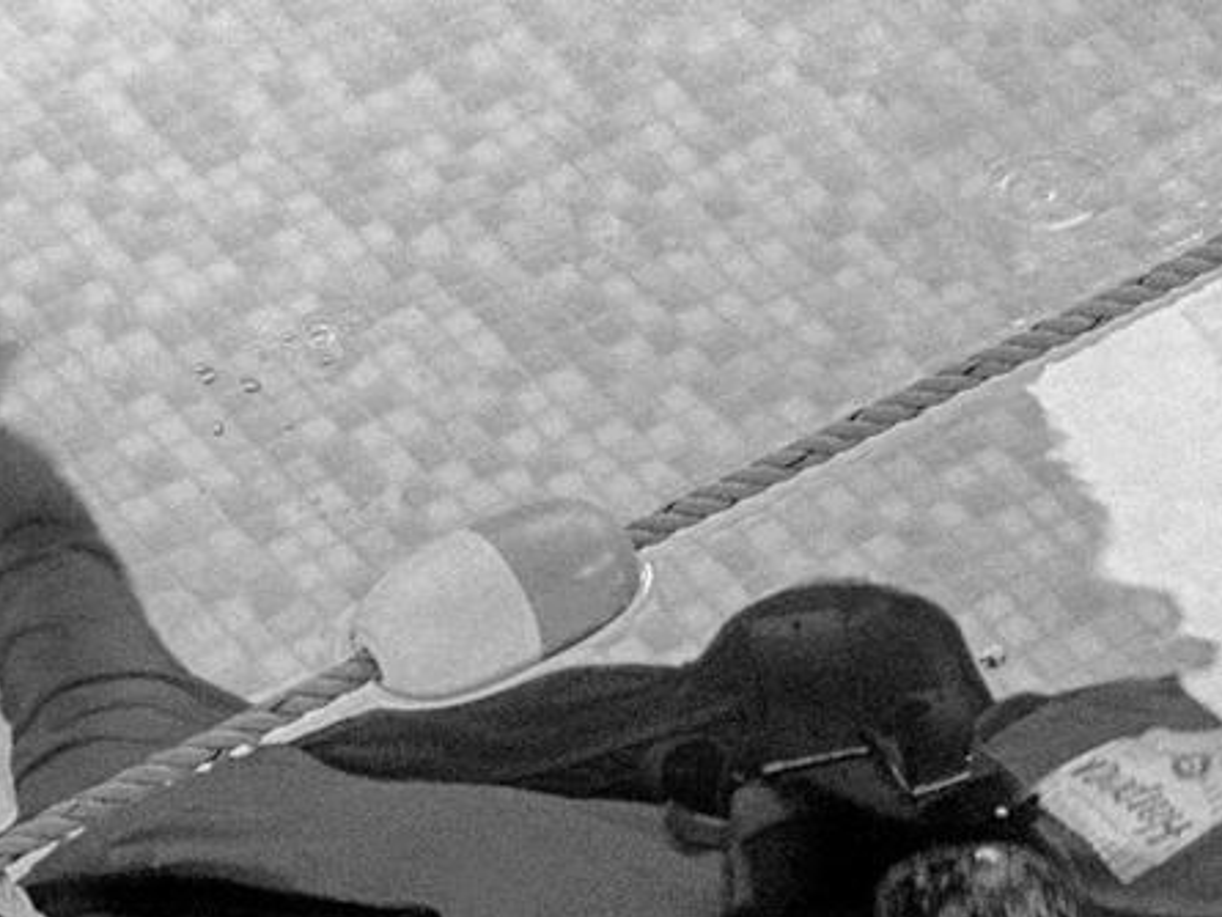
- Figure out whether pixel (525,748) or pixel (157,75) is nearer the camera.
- pixel (525,748)
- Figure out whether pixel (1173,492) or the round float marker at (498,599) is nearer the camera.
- the round float marker at (498,599)
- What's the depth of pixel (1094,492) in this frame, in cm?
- around 331 cm
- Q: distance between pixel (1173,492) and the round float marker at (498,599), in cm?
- around 61 cm
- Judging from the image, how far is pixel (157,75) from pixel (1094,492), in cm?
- around 80 cm
